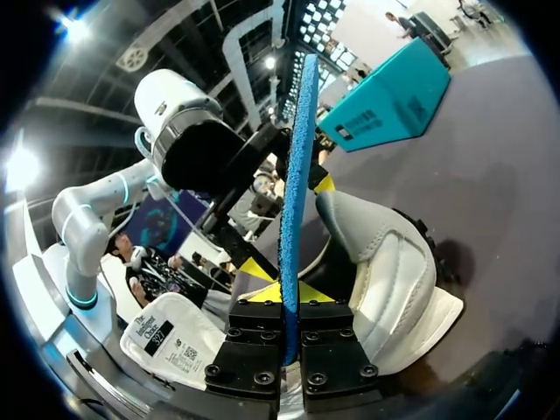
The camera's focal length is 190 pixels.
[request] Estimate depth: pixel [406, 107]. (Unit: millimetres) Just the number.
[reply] 243
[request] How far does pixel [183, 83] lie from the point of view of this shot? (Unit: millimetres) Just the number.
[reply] 169
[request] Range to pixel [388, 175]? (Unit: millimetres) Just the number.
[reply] 289
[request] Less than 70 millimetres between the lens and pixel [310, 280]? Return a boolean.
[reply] false
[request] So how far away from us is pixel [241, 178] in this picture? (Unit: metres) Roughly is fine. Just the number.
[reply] 0.17
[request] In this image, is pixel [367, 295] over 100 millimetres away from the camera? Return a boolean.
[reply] false
